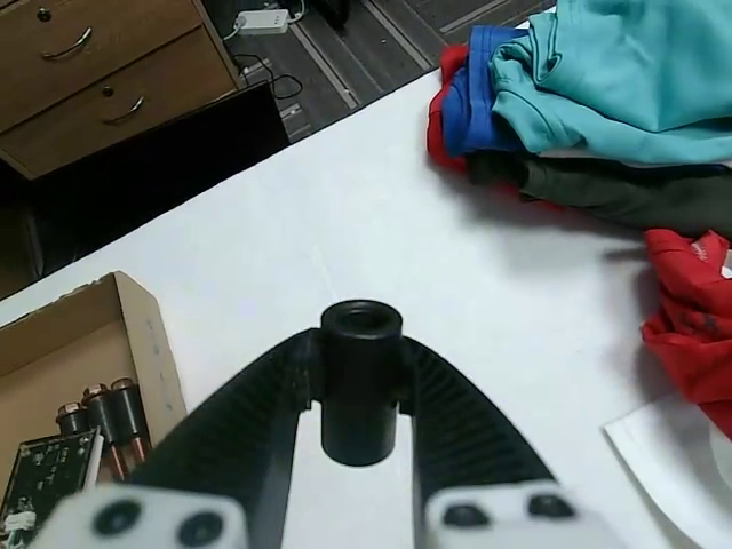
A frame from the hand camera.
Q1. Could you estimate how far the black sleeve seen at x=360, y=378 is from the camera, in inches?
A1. 5 inches.

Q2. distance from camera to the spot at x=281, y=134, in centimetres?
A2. 115 centimetres.

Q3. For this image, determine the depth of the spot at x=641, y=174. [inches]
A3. 14 inches.

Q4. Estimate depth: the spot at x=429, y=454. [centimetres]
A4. 9 centimetres.

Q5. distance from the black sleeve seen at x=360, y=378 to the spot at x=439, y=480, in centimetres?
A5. 4 centimetres.

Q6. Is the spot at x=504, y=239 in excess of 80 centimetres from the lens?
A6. No.

